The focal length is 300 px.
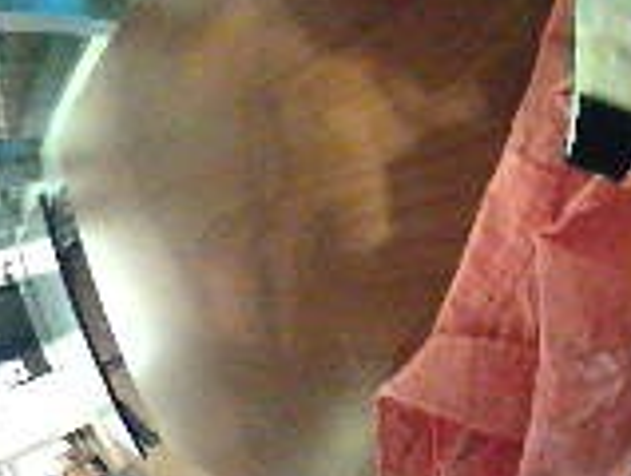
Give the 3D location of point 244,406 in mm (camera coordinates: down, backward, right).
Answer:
(171, -270, -64)

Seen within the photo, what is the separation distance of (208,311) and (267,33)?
9.06 inches

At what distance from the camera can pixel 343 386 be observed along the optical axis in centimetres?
20.4

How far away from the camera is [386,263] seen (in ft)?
0.55

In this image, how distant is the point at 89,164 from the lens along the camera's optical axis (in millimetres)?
311

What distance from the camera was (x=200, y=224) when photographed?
0.23 meters

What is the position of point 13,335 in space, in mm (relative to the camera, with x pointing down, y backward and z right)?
(1446, -2612, -4013)

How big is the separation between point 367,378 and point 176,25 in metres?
0.30

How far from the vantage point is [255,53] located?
16.7cm

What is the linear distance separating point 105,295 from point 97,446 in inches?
313.69

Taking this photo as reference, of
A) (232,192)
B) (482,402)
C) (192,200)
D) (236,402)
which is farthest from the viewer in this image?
(236,402)

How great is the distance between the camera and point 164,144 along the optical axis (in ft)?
0.75

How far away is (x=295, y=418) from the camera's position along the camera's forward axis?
9.35 inches

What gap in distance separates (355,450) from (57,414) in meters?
7.33

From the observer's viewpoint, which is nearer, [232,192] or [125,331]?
[232,192]

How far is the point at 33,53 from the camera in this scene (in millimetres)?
835

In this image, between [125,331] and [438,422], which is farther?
[125,331]

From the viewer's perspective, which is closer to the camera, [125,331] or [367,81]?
[367,81]

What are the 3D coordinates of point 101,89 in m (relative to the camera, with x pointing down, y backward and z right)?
(-0.176, -0.259, -0.239)

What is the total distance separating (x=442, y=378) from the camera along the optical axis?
0.467 ft

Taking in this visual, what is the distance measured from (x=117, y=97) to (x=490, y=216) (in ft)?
1.11

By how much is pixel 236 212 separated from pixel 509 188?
6.60 inches

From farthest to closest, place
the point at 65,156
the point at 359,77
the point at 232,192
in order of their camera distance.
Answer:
the point at 65,156, the point at 232,192, the point at 359,77
